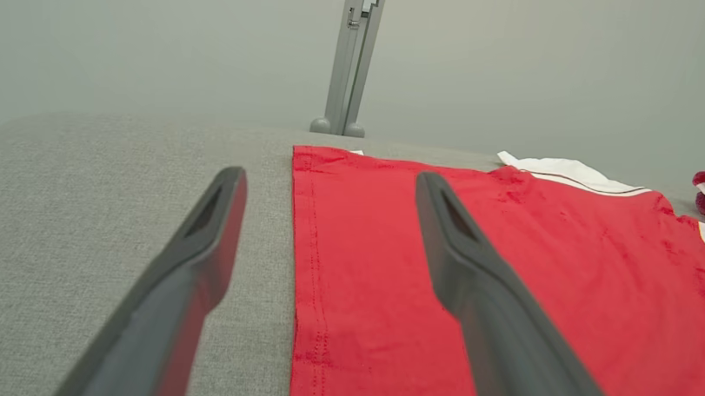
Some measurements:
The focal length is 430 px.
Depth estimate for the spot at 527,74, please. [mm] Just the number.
763

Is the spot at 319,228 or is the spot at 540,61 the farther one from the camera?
spot at 540,61

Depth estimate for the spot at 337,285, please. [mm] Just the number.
282

